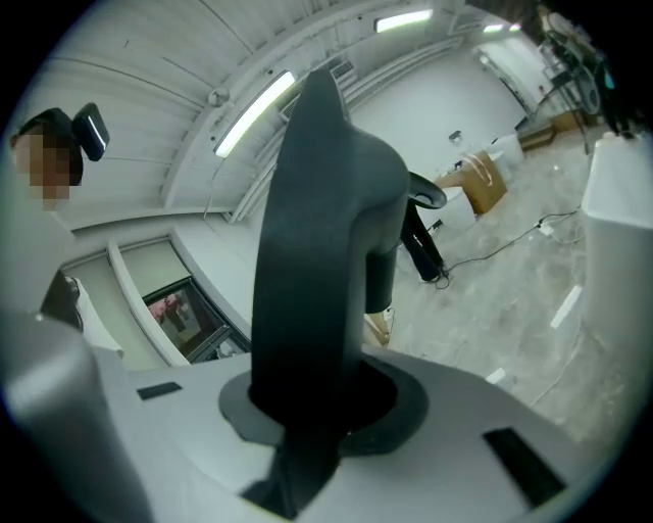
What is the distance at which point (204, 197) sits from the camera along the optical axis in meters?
1.855

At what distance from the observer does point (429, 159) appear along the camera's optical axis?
1.941 m

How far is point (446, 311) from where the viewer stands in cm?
101.2

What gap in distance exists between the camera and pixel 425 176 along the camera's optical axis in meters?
2.027

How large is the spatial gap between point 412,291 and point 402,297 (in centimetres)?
13.2

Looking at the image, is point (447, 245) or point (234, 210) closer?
point (447, 245)

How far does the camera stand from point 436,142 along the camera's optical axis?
1.824 m

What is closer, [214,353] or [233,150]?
[214,353]

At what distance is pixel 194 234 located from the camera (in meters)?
1.697

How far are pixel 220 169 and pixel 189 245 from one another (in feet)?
3.789

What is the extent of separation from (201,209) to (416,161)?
3401 mm

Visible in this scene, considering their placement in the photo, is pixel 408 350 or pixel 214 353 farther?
pixel 214 353

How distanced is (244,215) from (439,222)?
11.108 feet

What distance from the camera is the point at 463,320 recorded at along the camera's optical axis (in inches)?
32.63

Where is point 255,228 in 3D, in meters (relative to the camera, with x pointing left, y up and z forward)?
(1.424, 0.696, 2.838)

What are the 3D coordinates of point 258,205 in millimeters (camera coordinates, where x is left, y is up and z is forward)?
(1327, 1110, 2714)

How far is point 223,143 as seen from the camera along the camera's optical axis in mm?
1174
